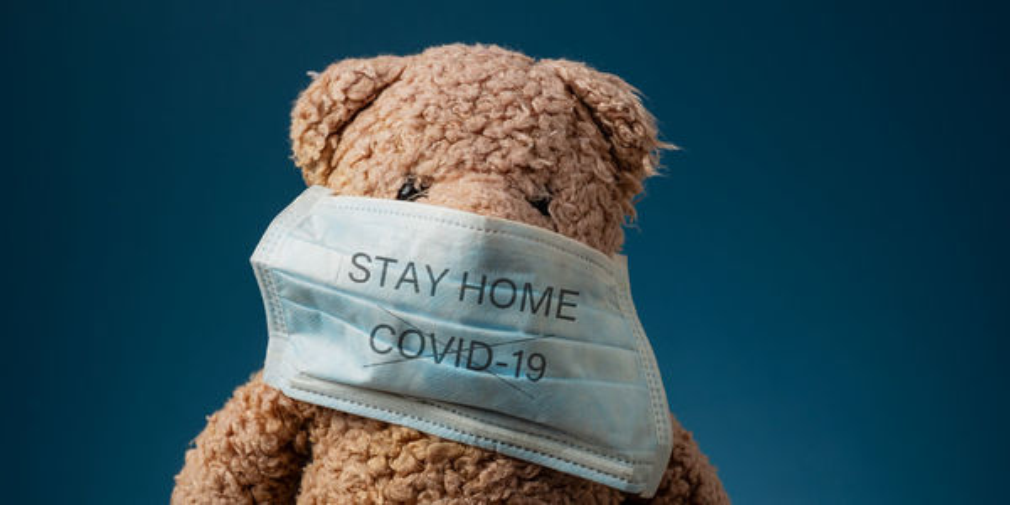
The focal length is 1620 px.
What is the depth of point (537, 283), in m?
0.602
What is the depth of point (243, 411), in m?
0.640
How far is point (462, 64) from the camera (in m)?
0.648
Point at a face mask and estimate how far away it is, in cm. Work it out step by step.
Location: (465, 332)
Edge pixels: (253, 255), (667, 413)
Apparent size = sqrt((667 - 253)**2 + (413 - 255)**2) = 443 px
Real size ~ 16.5 cm
Distance = focal length * real size / apparent size = 1620 * 16.5 / 443 = 60.3 cm
